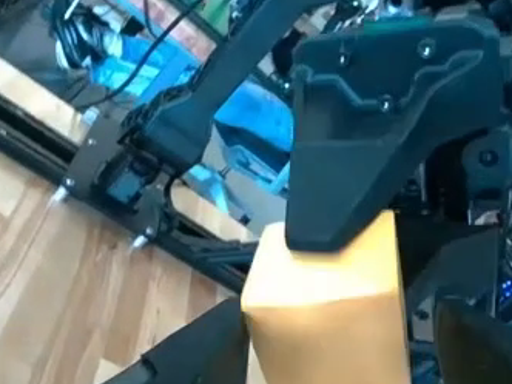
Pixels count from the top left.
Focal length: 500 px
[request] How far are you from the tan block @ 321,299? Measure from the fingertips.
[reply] 1.0 centimeters.
